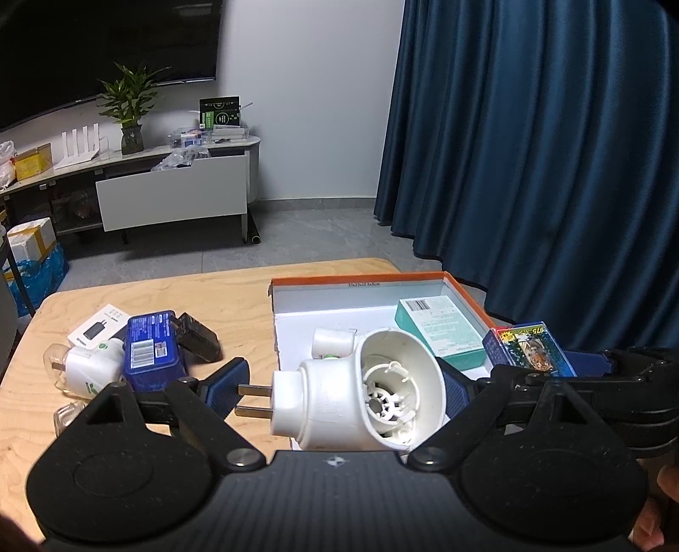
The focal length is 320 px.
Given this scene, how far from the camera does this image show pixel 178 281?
0.39m

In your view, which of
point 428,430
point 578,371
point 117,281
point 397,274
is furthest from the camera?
point 117,281

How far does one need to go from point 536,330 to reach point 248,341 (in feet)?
0.85

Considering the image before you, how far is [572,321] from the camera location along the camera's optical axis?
0.74 metres

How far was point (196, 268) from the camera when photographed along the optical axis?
1.07 metres

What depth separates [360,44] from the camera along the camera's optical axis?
45.68 inches

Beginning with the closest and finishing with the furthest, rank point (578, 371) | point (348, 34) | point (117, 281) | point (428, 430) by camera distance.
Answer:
1. point (428, 430)
2. point (578, 371)
3. point (117, 281)
4. point (348, 34)

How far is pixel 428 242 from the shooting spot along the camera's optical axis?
1.26 meters

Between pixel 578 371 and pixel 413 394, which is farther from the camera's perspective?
pixel 578 371

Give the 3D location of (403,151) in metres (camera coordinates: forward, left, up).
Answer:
(1.345, -0.303, 0.648)

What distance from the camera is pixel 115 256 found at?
1089 mm

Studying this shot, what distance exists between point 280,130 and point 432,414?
1494 mm

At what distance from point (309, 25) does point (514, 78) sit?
3.026ft

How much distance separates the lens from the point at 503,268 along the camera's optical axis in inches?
36.75

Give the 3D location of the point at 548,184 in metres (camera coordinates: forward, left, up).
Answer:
(0.722, -0.596, 0.306)

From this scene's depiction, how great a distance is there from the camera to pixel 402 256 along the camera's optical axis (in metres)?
1.30

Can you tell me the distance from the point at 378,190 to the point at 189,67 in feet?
3.53

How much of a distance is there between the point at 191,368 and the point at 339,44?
1498mm

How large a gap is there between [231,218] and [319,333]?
4.327ft

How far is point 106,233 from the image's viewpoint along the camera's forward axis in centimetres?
124.3

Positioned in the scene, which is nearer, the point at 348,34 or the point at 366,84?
the point at 348,34

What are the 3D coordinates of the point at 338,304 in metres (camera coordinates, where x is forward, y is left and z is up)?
(0.359, 0.000, -0.012)

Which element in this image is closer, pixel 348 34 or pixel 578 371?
pixel 578 371
